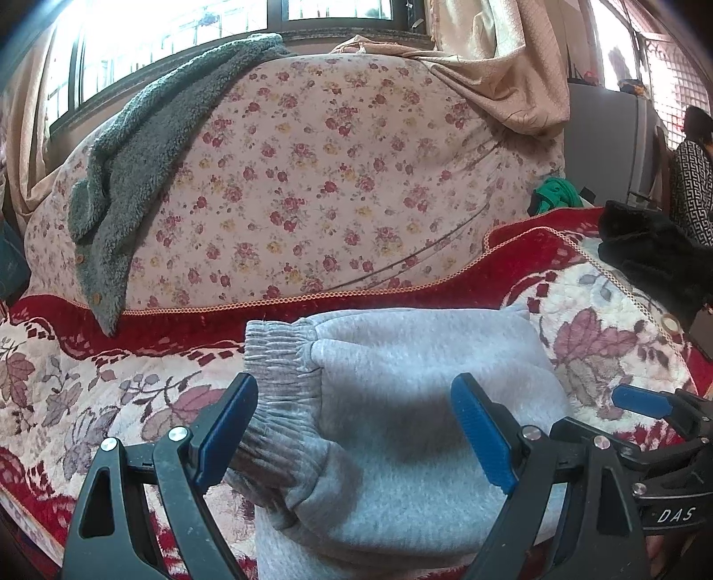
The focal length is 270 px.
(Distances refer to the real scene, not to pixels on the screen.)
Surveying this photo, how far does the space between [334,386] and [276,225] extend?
0.395 m

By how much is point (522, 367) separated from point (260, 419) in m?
0.182

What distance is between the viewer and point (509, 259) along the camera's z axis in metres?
0.459

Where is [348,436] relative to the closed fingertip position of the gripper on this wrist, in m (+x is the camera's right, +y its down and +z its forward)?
(-0.004, 0.051, 0.024)

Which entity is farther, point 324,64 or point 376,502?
point 324,64

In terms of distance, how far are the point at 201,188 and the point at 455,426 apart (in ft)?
1.860

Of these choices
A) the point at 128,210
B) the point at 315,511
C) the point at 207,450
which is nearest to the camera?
the point at 207,450

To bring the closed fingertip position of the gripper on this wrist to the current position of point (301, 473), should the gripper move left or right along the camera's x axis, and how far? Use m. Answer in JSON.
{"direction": "left", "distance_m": 0.025}

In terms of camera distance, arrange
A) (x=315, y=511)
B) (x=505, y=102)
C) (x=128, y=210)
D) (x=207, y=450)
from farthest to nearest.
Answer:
(x=505, y=102) > (x=128, y=210) > (x=315, y=511) > (x=207, y=450)

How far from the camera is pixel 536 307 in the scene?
378 mm

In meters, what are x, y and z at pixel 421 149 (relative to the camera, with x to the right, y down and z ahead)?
(0.144, -0.319, 0.512)

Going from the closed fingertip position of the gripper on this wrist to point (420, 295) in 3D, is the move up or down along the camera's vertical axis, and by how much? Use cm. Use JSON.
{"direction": "up", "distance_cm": 4.2}

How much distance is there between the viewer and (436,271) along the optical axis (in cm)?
52.2

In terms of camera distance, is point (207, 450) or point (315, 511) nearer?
point (207, 450)

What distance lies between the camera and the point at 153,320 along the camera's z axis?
445 mm

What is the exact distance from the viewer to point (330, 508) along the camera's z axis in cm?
10.3

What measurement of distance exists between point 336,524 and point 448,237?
0.517 m

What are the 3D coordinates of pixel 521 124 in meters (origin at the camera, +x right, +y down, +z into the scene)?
(0.374, -0.392, 0.436)

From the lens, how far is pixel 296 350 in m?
0.171

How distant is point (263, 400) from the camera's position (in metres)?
0.153

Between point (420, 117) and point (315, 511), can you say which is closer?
point (315, 511)

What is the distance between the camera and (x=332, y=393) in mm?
158

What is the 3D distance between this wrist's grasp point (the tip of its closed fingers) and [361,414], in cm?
4.2

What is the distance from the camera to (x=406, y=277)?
0.516 meters

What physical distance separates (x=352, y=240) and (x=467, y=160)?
0.342 m

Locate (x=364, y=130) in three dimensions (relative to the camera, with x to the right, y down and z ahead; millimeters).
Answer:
(19, -340, 479)

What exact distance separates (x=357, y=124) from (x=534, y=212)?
463mm
